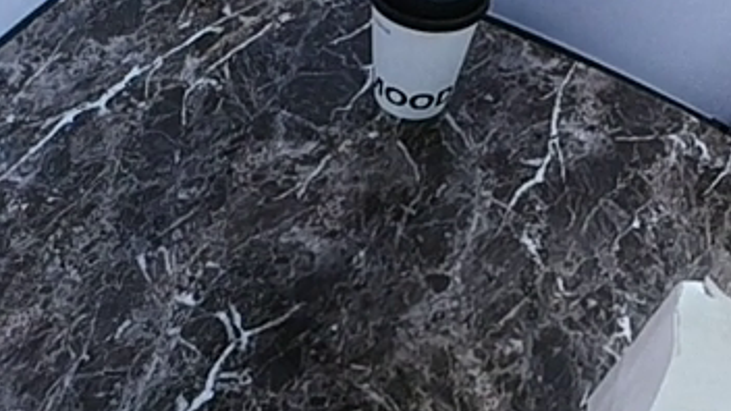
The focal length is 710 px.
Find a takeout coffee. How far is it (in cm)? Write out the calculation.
Pixel: (426, 30)
Opposite edges: (372, 33), (474, 33)
Size in pixels = 474 - 372 = 102 px
Physical size ~ 7.3 cm
Depth = focal length * physical size / size in pixels = 710 * 7.3 / 102 = 50.8 cm
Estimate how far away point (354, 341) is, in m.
0.455
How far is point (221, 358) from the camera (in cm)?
43.8
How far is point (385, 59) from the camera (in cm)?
51.4
